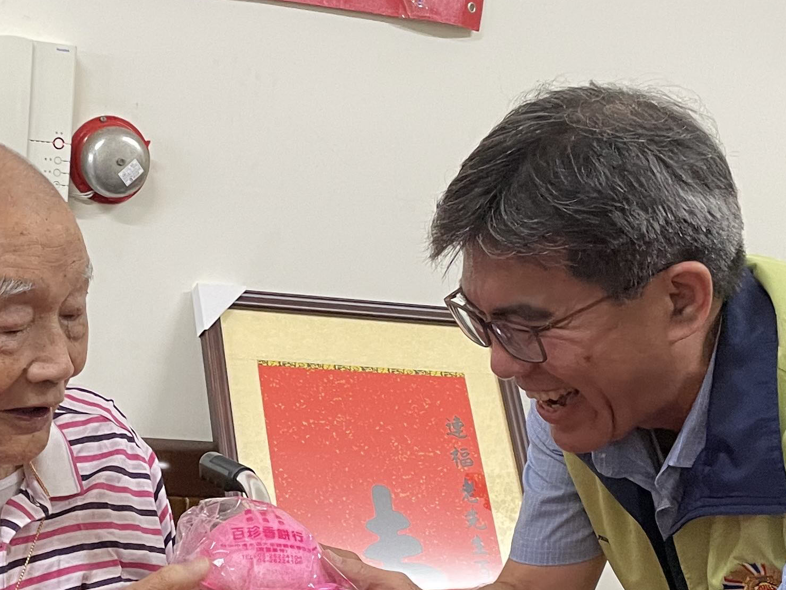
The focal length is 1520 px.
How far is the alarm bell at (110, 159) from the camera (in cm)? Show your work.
Endpoints: (110, 115), (110, 204)
Actual size ≈ 15.7 cm
Size in pixels = 204 - 115 = 89 px
Distance = focal length × actual size / size in pixels = 1520 × 15.7 / 89 = 268.1 cm
